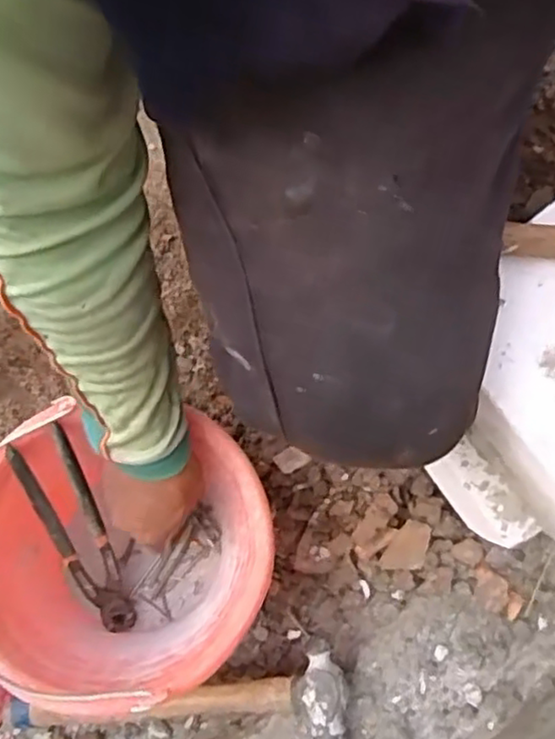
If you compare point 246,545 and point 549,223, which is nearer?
point 549,223

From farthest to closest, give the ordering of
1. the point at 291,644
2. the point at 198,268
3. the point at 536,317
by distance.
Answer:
the point at 291,644, the point at 536,317, the point at 198,268

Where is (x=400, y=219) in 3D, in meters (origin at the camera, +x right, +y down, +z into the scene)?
(0.061, -0.075, 0.326)

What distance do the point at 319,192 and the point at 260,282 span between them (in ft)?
0.17

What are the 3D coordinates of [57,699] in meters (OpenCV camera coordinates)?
(-0.161, 0.242, 0.503)

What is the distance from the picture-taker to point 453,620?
1.949 feet

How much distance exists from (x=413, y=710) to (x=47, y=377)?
18.92 inches

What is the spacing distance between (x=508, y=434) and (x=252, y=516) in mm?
231

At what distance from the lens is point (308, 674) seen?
1.867 feet

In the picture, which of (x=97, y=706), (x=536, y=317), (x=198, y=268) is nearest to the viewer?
(x=198, y=268)

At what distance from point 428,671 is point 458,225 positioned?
0.42 metres

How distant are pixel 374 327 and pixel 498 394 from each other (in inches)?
5.34

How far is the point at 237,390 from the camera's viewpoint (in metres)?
0.37

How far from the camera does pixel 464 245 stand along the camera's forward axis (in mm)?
353

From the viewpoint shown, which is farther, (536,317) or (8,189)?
(536,317)

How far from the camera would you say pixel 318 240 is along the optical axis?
319mm

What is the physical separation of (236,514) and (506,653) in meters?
0.27

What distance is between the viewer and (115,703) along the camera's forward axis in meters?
0.51

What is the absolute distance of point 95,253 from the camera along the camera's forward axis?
0.39 meters

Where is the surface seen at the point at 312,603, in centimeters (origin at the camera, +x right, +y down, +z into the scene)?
(3.6, 23.2, 66.4)

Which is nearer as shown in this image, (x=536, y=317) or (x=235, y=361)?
(x=235, y=361)

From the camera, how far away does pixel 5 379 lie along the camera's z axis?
738 millimetres

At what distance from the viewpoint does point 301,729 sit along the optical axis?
0.58 meters
